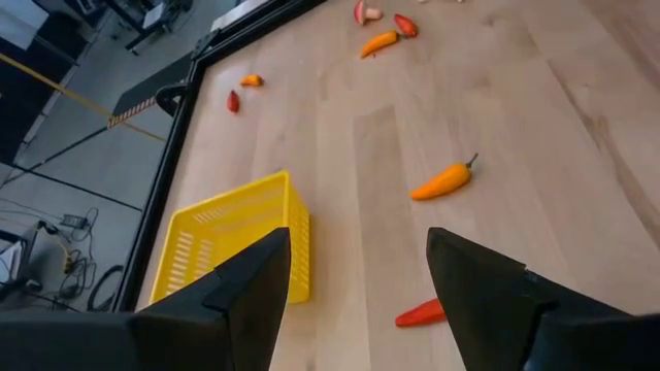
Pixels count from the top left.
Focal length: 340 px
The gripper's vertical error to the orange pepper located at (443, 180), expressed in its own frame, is 31 millimeters down.
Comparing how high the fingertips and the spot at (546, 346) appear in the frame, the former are higher.
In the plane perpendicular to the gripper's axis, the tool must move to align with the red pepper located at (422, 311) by 52 millimeters right and 105 millimeters down.
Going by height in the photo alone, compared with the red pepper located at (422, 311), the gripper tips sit higher.
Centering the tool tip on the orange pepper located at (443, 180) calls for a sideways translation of 79 millimeters right.
